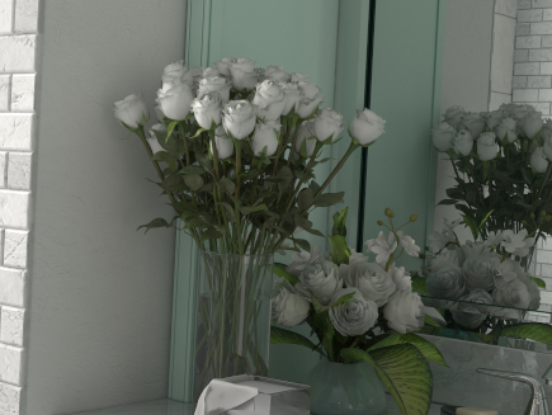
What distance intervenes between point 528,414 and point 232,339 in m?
0.52

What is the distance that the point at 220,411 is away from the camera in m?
1.78

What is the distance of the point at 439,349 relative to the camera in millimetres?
2287

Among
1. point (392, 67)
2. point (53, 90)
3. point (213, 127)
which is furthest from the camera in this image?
point (392, 67)

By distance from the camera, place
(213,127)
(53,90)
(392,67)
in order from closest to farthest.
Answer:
(213,127) < (53,90) < (392,67)

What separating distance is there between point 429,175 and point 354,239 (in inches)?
8.6

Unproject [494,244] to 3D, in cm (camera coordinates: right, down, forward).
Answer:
(42, 7, 223)

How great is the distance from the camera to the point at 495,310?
2213 mm

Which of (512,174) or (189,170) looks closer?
(189,170)

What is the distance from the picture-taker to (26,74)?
189 cm

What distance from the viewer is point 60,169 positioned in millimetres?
1933

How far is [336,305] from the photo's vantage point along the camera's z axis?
6.63ft

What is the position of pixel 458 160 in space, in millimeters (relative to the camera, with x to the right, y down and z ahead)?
(364, -94, 2280)

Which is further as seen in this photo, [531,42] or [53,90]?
[531,42]

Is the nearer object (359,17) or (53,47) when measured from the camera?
(53,47)

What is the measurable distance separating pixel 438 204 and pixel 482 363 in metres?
0.33

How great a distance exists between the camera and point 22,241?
1892 mm

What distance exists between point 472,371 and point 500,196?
0.35 m

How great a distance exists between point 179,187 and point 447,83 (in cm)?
69

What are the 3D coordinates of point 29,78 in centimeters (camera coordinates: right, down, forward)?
(-42, -22, 188)

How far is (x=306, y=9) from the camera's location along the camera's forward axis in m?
2.36

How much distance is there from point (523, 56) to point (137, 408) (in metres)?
0.99

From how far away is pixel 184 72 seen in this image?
1.91 m
